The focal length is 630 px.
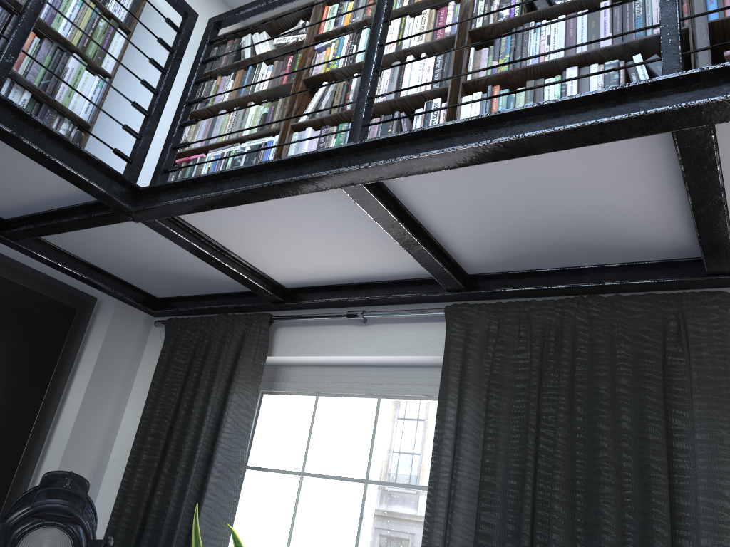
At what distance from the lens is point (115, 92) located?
3.33 meters

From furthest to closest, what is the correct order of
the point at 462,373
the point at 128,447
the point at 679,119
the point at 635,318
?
the point at 128,447 > the point at 462,373 > the point at 635,318 > the point at 679,119

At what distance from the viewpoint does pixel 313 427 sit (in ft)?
8.96

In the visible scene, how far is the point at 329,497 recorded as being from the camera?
256 centimetres

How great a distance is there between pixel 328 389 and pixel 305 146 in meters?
1.13

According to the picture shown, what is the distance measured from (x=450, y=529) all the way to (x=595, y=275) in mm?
975

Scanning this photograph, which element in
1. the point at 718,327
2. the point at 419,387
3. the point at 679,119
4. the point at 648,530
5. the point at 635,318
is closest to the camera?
the point at 679,119

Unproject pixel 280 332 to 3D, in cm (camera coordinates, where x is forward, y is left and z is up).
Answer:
(290, 39, -39)

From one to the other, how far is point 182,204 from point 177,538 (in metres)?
1.35

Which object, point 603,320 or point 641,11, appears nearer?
point 603,320

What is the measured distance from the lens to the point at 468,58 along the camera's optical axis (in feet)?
8.85

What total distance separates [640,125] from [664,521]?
1.07 meters

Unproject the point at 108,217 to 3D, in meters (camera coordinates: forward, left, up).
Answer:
(2.33, 0.95, 0.11)

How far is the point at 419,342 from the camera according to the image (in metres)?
2.50

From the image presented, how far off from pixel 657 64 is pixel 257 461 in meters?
2.27

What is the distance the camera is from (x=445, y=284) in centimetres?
238

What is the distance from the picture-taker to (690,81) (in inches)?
53.1

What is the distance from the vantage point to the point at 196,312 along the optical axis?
3.19 m

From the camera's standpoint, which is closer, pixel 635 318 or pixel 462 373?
pixel 635 318

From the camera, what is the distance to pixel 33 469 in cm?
289

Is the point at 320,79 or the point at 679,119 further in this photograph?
the point at 320,79

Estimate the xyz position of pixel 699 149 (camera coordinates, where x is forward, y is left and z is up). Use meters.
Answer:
(1.44, -0.76, 0.23)

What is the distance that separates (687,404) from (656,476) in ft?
0.80
